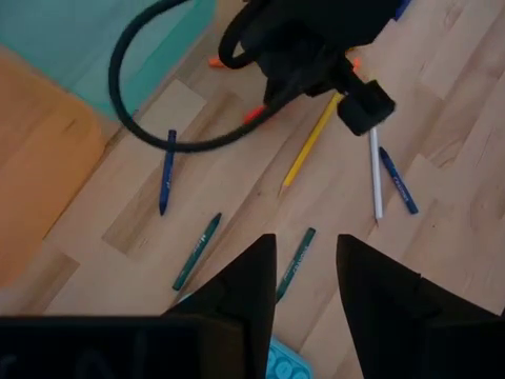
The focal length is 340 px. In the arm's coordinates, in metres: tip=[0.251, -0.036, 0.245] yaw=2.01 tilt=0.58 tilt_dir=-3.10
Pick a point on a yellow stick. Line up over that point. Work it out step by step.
Yellow stick: pixel (306, 152)
Where the gripper would land: (230, 254)
Error right in the picture ≈ 0.079 m
Error up in the picture ≈ 0.112 m
Picture right, in the arm's axes = (cos(yaw), sin(yaw)) = (cos(2.01), sin(2.01)) = (-0.425, 0.905)
Picture up, in the arm's axes = (-sin(yaw), cos(yaw)) = (-0.905, -0.425)
Move = error right × picture right + error up × picture up = 0.079 × (-0.425, 0.905) + 0.112 × (-0.905, -0.425) = (-0.135, 0.024) m
Goal = tip + move = (0.251, -0.036) + (-0.135, 0.024) = (0.116, -0.012) m
Length of the move = √((-0.135)² + 0.024²) = 0.137 m
Lined up before moving (within 0.02 m)? 0.137 ≥ 0.02, so no
